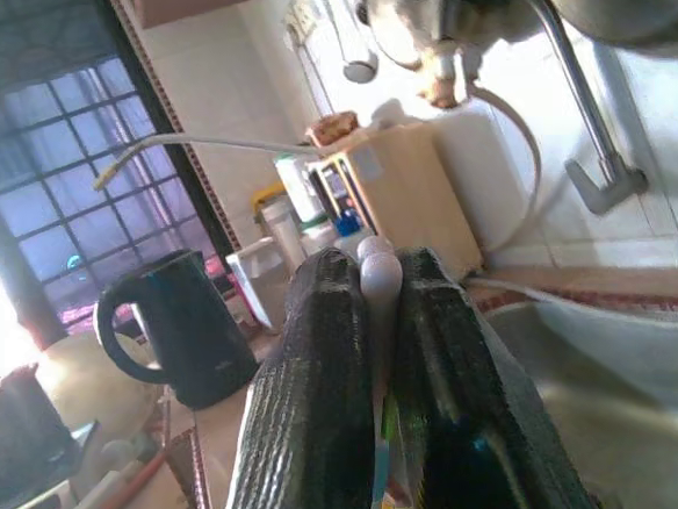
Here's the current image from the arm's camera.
> closest to cam between pixel <150, 26> and pixel <668, 207>?
A: pixel <150, 26>
B: pixel <668, 207>
B
> Could you check if pixel <593, 432> is closer to the camera than 81cm?
A: Yes
B: No
A
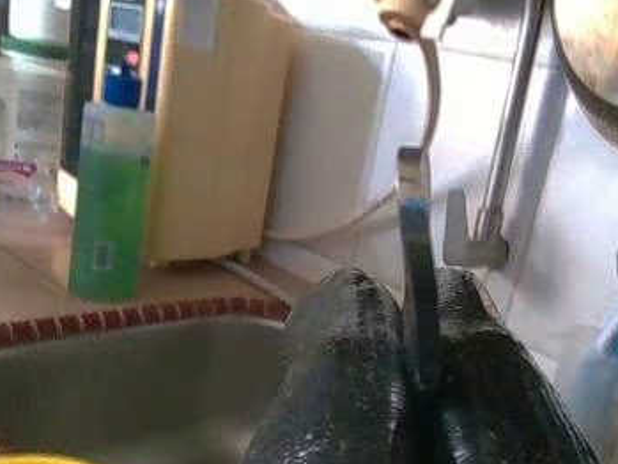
> closest to cam between pixel <167, 82> and pixel <296, 278>?
A: pixel <167, 82>
B: pixel <296, 278>
A
> Could you check if pixel <220, 172> is closer to the camera than 30cm?
A: No
B: Yes
A
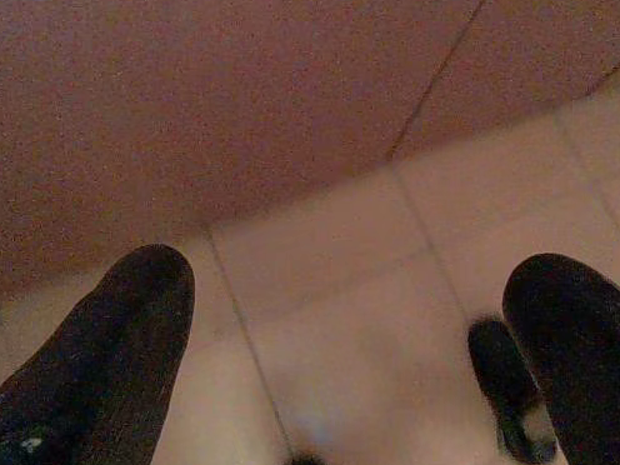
> closest to cam between pixel <421, 259> and pixel <550, 290>?
A: pixel <421, 259>
B: pixel <550, 290>
B
> Could you check if pixel <285, 290> is closer to the camera than 30cm?
A: No
B: Yes
A
